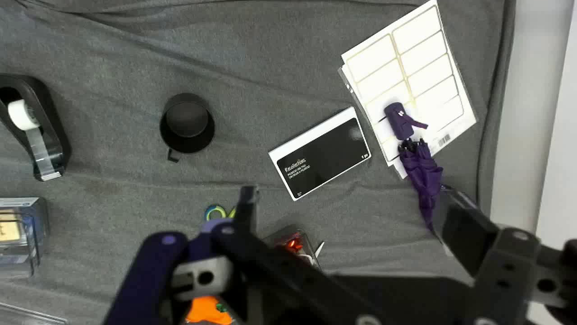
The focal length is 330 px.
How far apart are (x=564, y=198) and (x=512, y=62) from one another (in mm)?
311

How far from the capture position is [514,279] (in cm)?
8.6

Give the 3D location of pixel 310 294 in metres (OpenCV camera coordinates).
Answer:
(0.005, 0.031, 0.079)

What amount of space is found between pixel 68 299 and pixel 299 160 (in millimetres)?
530

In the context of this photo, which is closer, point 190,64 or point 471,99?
point 190,64

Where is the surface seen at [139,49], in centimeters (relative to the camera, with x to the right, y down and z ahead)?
(-23.9, -18.3, 53.0)

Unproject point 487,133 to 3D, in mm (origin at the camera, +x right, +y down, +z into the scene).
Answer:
(475, -73, 789)

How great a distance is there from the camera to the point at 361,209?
76.8 cm

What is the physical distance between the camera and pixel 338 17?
0.599 meters

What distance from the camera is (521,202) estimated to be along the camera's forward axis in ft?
2.609

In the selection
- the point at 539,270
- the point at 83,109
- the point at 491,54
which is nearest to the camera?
the point at 539,270

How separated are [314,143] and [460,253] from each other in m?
0.535

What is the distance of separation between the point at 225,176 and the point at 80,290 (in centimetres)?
36.2

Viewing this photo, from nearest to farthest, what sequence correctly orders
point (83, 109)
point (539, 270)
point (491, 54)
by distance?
point (539, 270) < point (83, 109) < point (491, 54)

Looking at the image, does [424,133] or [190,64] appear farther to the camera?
[424,133]

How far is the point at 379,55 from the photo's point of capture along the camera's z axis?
64.8cm

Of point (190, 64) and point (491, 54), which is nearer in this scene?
point (190, 64)

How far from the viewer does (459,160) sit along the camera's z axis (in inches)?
31.64

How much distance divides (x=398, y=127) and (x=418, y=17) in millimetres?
215

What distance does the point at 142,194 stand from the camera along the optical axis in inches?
24.20

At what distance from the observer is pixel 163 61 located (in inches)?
21.48

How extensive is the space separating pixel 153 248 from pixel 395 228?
2.590 feet

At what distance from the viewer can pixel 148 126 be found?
1.886 feet
